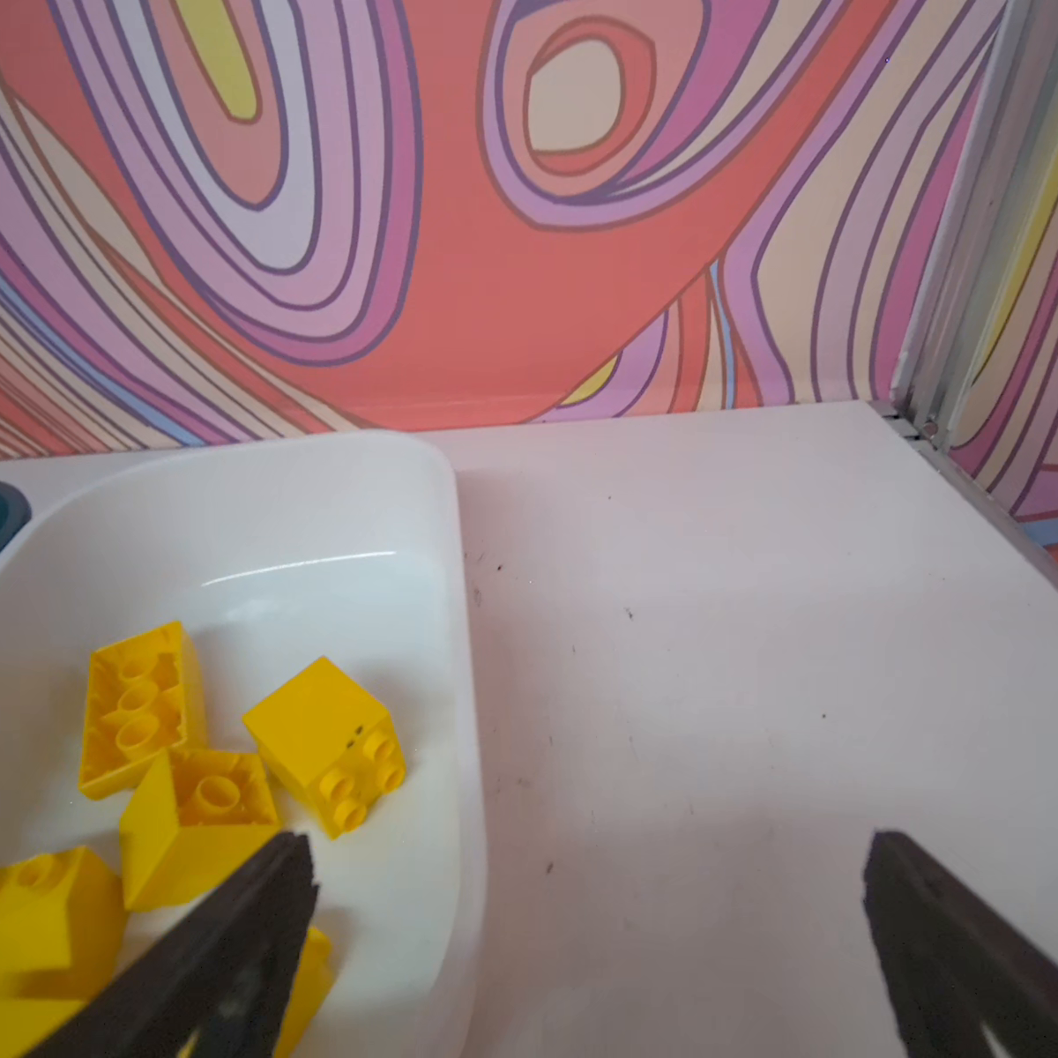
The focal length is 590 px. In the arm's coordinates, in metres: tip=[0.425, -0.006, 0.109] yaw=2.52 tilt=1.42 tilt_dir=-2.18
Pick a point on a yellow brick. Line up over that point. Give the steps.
Yellow brick: at (197, 821)
Going straight down, the gripper lands: below the picture
Offset right in the picture: about -0.115 m
Offset up in the picture: about 0.051 m
Picture right, in the arm's axes = (cos(yaw), sin(yaw)) = (cos(2.52), sin(2.52)) = (-0.813, 0.582)
Picture up, in the arm's axes = (-sin(yaw), cos(yaw)) = (-0.582, -0.813)
Move = offset right * picture right + offset up * picture up = -0.115 * (-0.813, 0.582) + 0.051 * (-0.582, -0.813) = (0.064, -0.108) m
Goal = tip + move = (0.425, -0.006) + (0.064, -0.108) = (0.489, -0.114) m
Distance to move = sqrt(0.064^2 + (-0.108)^2) = 0.126 m
Lined up already (within 0.02 m)? 0.126 >= 0.02, so no
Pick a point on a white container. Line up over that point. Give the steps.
White container: at (292, 545)
Going straight down, the gripper lands: below the picture
Offset right in the picture: about -0.139 m
Offset up in the picture: about 0.183 m
Picture right, in the arm's axes = (cos(yaw), sin(yaw)) = (cos(2.52), sin(2.52)) = (-0.813, 0.582)
Picture up, in the arm's axes = (-sin(yaw), cos(yaw)) = (-0.582, -0.813)
Move = offset right * picture right + offset up * picture up = -0.139 * (-0.813, 0.582) + 0.183 * (-0.582, -0.813) = (0.007, -0.230) m
Goal = tip + move = (0.425, -0.006) + (0.007, -0.230) = (0.432, -0.236) m
Distance to move = sqrt(0.007^2 + (-0.230)^2) = 0.230 m
Lined up already (within 0.02 m)? 0.230 >= 0.02, so no
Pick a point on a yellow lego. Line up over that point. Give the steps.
Yellow lego: at (322, 729)
Going straight down, the gripper lands: below the picture
Offset right in the picture: about -0.082 m
Offset up in the picture: about 0.074 m
Picture right, in the arm's axes = (cos(yaw), sin(yaw)) = (cos(2.52), sin(2.52)) = (-0.813, 0.582)
Picture up, in the arm's axes = (-sin(yaw), cos(yaw)) = (-0.582, -0.813)
Move = offset right * picture right + offset up * picture up = -0.082 * (-0.813, 0.582) + 0.074 * (-0.582, -0.813) = (0.024, -0.108) m
Goal = tip + move = (0.425, -0.006) + (0.024, -0.108) = (0.449, -0.114) m
Distance to move = sqrt(0.024^2 + (-0.108)^2) = 0.111 m
Lined up already (within 0.02 m)? 0.111 >= 0.02, so no
